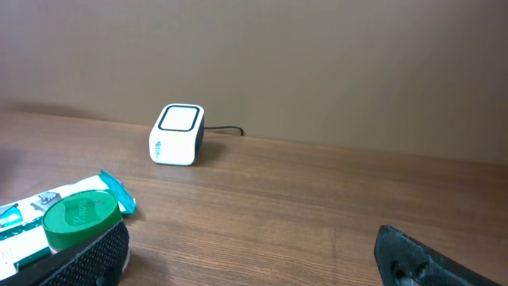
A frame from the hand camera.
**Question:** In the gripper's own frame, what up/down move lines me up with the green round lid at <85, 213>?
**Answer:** 3.9 in down

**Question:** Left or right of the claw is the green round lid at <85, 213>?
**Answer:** Left

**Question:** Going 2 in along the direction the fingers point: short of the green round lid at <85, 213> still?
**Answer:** Yes

